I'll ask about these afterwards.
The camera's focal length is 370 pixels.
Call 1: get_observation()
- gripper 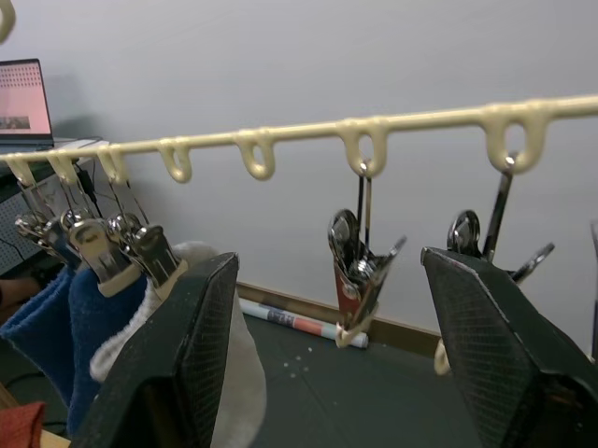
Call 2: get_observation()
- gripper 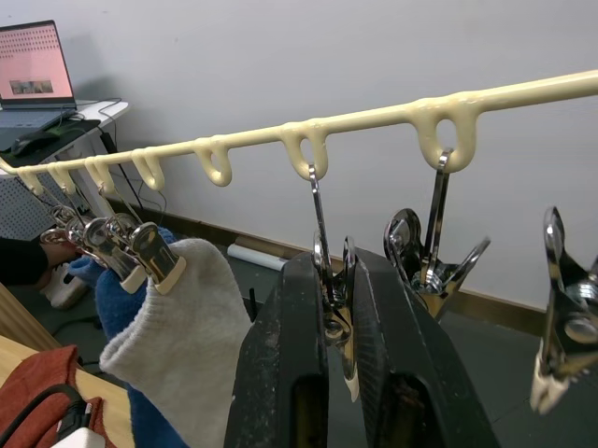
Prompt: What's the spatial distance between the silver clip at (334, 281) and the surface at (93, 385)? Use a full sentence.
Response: The direct distance between the silver clip at (334, 281) and the surface at (93, 385) works out to 35.4 cm.

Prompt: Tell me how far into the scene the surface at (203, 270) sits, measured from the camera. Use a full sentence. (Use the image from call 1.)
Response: Looking through the camera, the surface at (203, 270) is about 8.8 cm away.

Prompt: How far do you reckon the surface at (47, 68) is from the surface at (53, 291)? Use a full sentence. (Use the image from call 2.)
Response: Taking depth into account, the surface at (47, 68) and the surface at (53, 291) are 71.2 cm apart.

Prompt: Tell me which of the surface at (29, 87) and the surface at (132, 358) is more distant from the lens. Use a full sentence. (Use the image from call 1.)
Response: From the camera's viewpoint, the farther of the surface at (29, 87) and the surface at (132, 358) is the surface at (29, 87).

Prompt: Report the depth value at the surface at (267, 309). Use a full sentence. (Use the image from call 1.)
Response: The range from the camera to the surface at (267, 309) is 119.3 cm.

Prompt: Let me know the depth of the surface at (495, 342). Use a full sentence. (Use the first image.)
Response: The surface at (495, 342) appears at a camera distance of 6.9 cm.

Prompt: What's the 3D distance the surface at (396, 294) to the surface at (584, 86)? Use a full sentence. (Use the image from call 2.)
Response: A string stretched from the surface at (396, 294) to the surface at (584, 86) would measure 6.0 cm.

